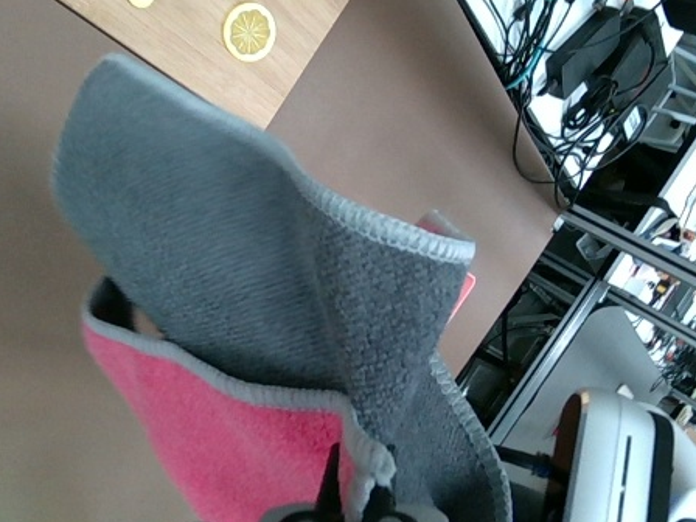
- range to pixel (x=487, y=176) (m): 1.021
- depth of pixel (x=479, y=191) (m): 1.028
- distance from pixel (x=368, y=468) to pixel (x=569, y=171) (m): 1.171
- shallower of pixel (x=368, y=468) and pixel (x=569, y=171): pixel (x=368, y=468)
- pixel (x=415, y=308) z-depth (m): 0.131
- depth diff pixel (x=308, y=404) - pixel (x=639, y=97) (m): -0.995
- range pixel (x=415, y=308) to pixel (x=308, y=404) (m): 0.044
